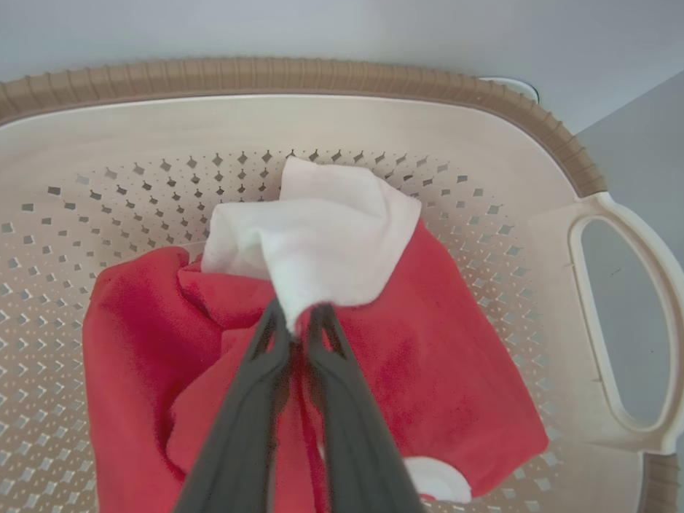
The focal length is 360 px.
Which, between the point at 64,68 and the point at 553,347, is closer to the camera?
the point at 64,68

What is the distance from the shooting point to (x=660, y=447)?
5.88 inches

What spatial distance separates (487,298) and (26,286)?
256mm

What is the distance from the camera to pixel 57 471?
18.5 cm

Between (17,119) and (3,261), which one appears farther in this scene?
(3,261)

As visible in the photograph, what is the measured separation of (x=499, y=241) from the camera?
0.196 metres

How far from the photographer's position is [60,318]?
0.197 metres

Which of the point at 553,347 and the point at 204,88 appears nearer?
the point at 204,88

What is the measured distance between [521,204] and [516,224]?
0.011m

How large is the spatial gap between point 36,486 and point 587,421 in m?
0.281

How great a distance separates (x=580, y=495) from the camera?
17.3cm

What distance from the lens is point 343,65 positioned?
12.9cm

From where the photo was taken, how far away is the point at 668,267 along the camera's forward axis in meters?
0.134

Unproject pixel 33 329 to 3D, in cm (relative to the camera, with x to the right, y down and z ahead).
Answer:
(-17.7, 4.3, 18.3)

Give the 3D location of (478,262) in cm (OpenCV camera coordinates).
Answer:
(7.5, 0.3, 20.9)

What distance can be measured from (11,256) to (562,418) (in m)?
0.284

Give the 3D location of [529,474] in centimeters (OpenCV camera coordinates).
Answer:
(9.3, 10.9, 18.8)

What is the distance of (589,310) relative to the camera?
0.169 meters

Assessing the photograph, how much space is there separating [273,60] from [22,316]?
192 mm

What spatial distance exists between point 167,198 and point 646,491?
251 millimetres

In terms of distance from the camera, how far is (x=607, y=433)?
16.9cm
